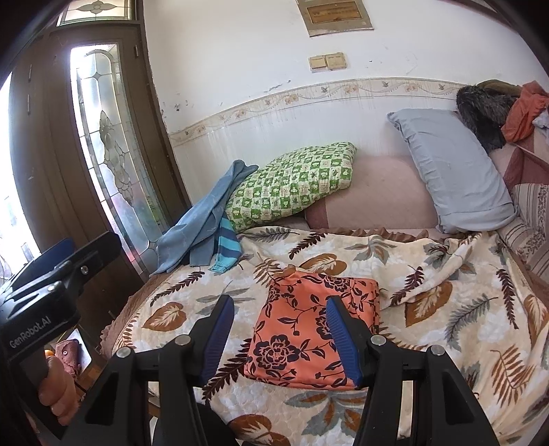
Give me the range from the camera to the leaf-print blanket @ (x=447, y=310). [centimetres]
32.9 centimetres
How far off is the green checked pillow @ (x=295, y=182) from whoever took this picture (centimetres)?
76.2 centimetres
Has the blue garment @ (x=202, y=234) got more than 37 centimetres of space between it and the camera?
yes
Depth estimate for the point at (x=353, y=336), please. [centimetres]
8.2 centimetres
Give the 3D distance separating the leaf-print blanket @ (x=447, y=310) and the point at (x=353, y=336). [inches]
17.9 inches
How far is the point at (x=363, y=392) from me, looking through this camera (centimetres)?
25.0 centimetres
